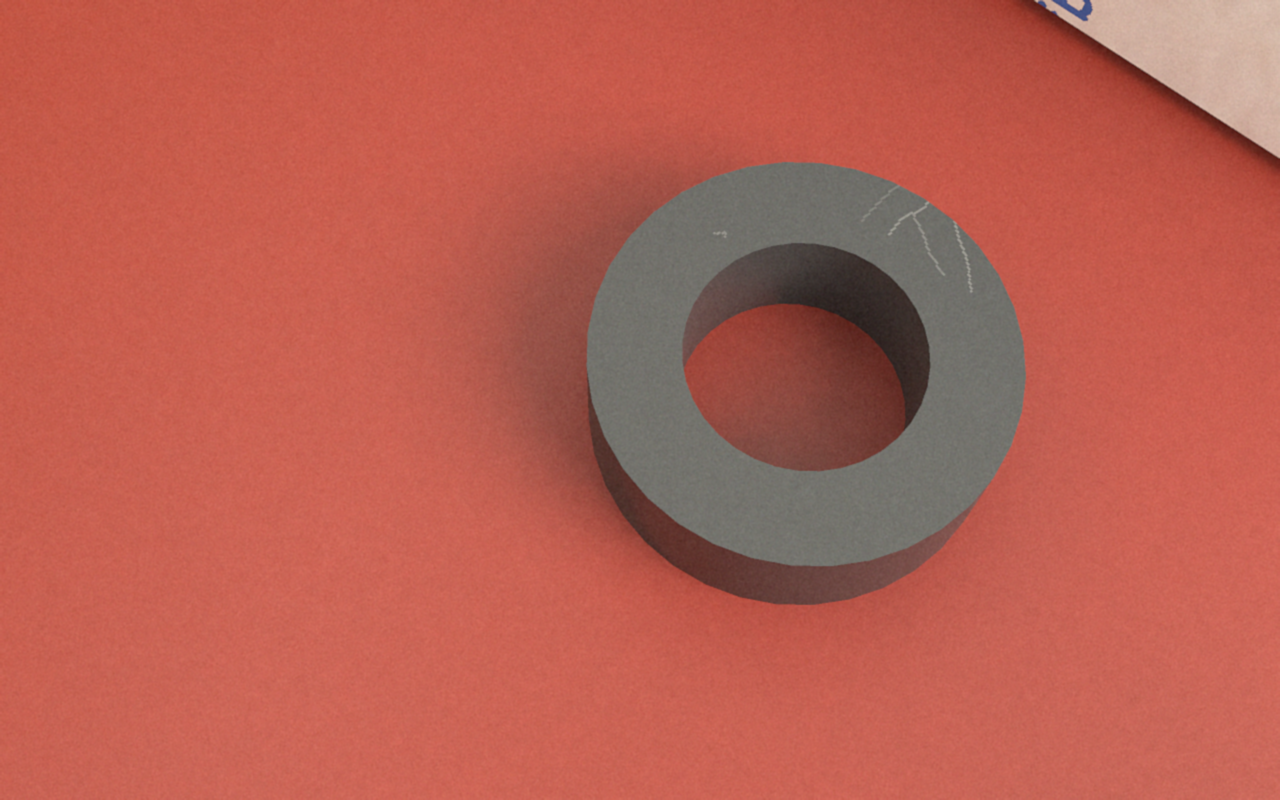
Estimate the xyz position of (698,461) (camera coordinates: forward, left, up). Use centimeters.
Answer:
(20.0, -0.7, -0.8)

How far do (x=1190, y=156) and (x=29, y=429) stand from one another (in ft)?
0.57

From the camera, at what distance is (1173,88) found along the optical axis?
9.41 inches

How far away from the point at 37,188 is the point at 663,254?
95 millimetres

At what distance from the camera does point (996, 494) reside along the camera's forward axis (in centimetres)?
21.9

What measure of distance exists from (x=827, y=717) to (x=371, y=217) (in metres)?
0.10

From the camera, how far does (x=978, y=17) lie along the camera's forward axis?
248 millimetres

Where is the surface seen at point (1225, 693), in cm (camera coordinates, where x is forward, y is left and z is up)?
(20.9, -7.7, -3.8)

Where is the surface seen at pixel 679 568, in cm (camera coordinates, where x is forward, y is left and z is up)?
(21.4, -0.5, -2.3)

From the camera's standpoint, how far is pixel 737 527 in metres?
0.20

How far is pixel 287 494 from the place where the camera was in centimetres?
21.7

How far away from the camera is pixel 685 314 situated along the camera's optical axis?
207 mm

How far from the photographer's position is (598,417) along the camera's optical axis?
0.20 m

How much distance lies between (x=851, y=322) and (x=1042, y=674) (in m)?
0.06

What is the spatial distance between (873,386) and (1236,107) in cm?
6.8

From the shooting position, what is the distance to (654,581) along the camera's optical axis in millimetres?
214

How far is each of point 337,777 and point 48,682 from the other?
0.04 metres

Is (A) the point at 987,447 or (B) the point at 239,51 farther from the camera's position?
(B) the point at 239,51

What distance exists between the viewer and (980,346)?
0.21m

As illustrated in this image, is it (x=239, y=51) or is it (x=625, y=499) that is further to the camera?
(x=239, y=51)
